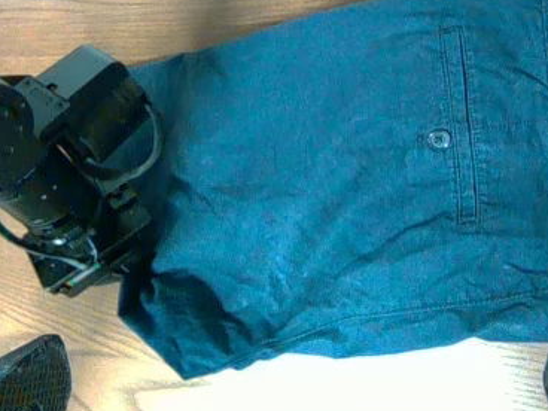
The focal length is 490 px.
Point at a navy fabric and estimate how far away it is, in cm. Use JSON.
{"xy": [402, 192], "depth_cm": 36.7}
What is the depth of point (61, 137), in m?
0.331
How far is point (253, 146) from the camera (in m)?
0.419
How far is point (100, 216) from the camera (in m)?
0.384
